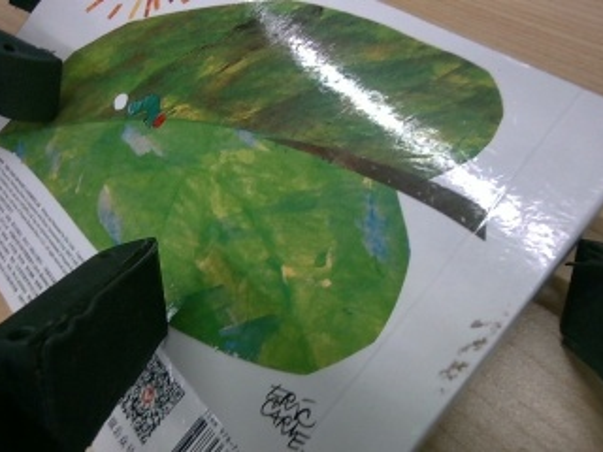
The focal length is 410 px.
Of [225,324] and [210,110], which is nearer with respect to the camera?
[225,324]

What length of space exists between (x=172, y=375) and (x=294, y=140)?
57 mm

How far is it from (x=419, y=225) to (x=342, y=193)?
18 mm

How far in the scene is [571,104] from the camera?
0.247ft

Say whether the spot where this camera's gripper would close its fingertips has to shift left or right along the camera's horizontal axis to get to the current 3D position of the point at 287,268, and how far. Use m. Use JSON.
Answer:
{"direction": "left", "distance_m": 0.019}

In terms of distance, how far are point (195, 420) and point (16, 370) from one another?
1.46 inches

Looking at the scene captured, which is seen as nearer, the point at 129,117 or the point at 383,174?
the point at 383,174

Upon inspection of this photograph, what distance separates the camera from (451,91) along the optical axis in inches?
3.31

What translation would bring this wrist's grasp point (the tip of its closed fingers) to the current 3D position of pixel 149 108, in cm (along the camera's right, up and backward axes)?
(-5.7, 4.0, -0.1)

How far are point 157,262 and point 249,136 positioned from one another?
0.122 feet

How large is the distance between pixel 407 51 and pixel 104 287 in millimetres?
78

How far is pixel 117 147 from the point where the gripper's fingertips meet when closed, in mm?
71

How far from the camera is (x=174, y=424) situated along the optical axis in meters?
0.08

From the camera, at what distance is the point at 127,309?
0.07 m

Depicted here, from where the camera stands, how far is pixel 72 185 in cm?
11.9

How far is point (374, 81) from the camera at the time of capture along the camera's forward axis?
0.299ft

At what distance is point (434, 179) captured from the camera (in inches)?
3.07

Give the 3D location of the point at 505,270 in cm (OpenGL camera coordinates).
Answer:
(3.6, -0.8, -6.9)

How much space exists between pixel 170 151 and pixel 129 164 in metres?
0.01

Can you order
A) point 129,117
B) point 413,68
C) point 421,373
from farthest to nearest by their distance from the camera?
point 129,117 → point 413,68 → point 421,373

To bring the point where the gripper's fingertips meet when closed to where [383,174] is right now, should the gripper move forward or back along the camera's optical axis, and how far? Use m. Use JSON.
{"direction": "back", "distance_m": 0.029}

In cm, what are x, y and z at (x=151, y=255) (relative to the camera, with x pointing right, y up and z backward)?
(-2.8, -0.5, -7.7)

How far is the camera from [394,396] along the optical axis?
6.8 cm

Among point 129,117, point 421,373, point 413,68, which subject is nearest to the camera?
point 421,373

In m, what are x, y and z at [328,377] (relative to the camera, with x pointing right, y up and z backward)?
(0.005, -0.027, -0.073)

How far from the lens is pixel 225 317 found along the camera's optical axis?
85mm
